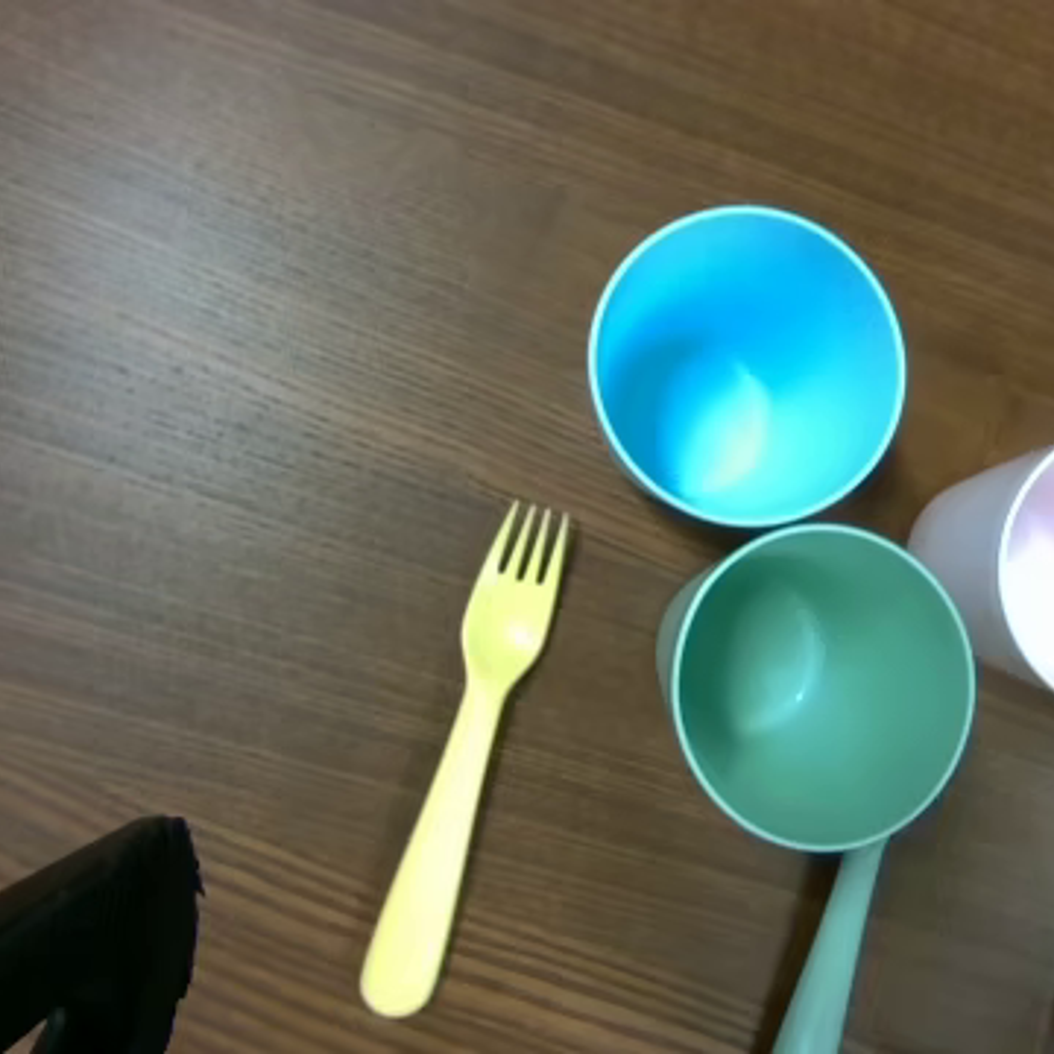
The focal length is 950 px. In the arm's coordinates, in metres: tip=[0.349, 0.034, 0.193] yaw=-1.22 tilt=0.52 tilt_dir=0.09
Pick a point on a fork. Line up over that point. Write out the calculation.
Fork: pixel (516, 587)
Going straight down, the gripper lands at: (560, 663)
Error right in the image ≈ -0.014 m
Error up in the image ≈ 0.024 m
Image right, in the arm's axes = (cos(yaw), sin(yaw)) = (cos(-1.22), sin(-1.22)) = (0.344, -0.939)
Image up, in the arm's axes = (-sin(yaw), cos(yaw)) = (0.939, 0.344)
Move = error right × image right + error up × image up = -0.014 × (0.344, -0.939) + 0.024 × (0.939, 0.344) = (0.018, 0.021) m
Target = tip + move = (0.349, 0.034) + (0.018, 0.021) = (0.367, 0.055) m
Length of the move = √(0.018² + 0.021²) = 0.028 m
Lined up already (within 0.02 m)? 0.028 ≥ 0.02, so no
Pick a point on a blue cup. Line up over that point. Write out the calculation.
Blue cup: pixel (745, 326)
Going straight down, the gripper lands at: (560, 663)
Error right in the image ≈ 0.053 m
Error up in the image ≈ 0.103 m
Image right, in the arm's axes = (cos(yaw), sin(yaw)) = (cos(-1.22), sin(-1.22)) = (0.344, -0.939)
Image up, in the arm's axes = (-sin(yaw), cos(yaw)) = (0.939, 0.344)
Move = error right × image right + error up × image up = 0.053 × (0.344, -0.939) + 0.103 × (0.939, 0.344) = (0.115, -0.014) m
Target = tip + move = (0.349, 0.034) + (0.115, -0.014) = (0.464, 0.020) m
Length of the move = √(0.115² + (-0.014)²) = 0.116 m
Lined up already (within 0.02 m)? 0.116 ≥ 0.02, so no
